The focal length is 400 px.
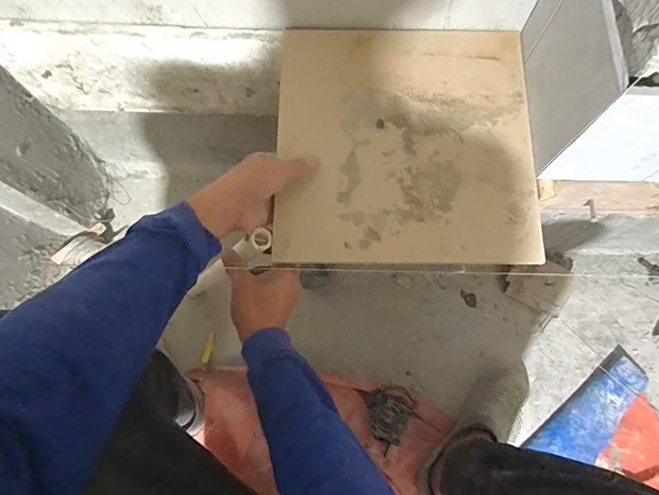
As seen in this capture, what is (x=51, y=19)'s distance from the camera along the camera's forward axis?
1.717 feet

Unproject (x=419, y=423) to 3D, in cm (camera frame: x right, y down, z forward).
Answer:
(16.9, 32.6, 72.7)

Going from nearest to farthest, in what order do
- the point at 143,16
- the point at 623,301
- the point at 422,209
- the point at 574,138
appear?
the point at 574,138 < the point at 422,209 < the point at 143,16 < the point at 623,301

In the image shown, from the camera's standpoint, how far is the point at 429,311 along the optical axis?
2.591 feet

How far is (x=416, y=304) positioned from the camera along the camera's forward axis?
0.793m

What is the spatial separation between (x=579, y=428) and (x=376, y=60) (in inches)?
27.71

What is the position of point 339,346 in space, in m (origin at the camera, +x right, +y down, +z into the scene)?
(0.023, 0.194, 0.778)

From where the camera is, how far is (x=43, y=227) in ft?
2.639

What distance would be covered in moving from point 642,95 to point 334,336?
61.1cm

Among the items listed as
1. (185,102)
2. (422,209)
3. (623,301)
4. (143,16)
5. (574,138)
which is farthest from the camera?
(623,301)

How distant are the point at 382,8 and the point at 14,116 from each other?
567 millimetres

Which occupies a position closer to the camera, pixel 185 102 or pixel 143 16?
pixel 143 16

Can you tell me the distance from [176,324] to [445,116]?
0.643 meters

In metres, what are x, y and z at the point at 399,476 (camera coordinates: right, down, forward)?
(0.126, 0.406, 0.695)

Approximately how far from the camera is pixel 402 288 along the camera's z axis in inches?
31.34

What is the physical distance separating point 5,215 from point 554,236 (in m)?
0.953

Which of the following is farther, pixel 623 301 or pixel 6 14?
pixel 623 301

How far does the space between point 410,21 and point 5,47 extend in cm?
52.5

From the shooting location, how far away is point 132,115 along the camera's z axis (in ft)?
2.415

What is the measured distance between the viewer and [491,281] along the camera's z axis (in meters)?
0.797

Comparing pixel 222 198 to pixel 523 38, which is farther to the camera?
pixel 523 38

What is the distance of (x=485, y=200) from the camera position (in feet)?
1.439

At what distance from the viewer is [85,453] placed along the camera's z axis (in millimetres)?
300
